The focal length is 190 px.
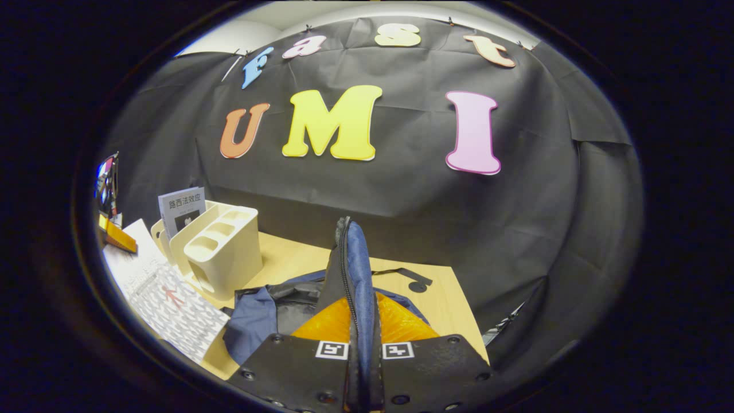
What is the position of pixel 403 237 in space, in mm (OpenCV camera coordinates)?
(124, 47, 589)

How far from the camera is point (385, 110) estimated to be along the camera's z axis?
0.481 meters

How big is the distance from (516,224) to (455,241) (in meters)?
0.228

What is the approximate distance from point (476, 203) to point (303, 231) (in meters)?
0.595

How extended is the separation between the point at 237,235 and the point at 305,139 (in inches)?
16.77

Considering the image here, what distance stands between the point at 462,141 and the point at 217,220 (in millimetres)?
714

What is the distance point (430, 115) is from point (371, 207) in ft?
1.222

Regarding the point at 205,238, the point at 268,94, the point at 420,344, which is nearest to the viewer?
the point at 420,344

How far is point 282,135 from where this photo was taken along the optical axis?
58.7 cm

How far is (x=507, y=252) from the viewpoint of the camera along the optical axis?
0.494 m

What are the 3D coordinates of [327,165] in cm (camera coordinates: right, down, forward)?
(-11.9, -21.3, 57.3)

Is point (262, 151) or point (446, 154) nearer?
point (446, 154)

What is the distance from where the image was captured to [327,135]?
54.7cm

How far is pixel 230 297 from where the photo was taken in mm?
337

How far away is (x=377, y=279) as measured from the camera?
53.1 centimetres

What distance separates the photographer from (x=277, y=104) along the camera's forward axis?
56.0 centimetres

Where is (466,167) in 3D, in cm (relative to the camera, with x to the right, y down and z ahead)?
(28.1, -17.7, 44.5)

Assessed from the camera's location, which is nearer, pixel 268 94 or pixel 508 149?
pixel 508 149

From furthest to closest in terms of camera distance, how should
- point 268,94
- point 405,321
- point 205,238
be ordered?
1. point 268,94
2. point 205,238
3. point 405,321

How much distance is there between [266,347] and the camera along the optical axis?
55mm

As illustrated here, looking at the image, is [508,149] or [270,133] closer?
[508,149]

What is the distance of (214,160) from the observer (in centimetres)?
72.2

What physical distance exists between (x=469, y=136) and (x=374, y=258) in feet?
1.770
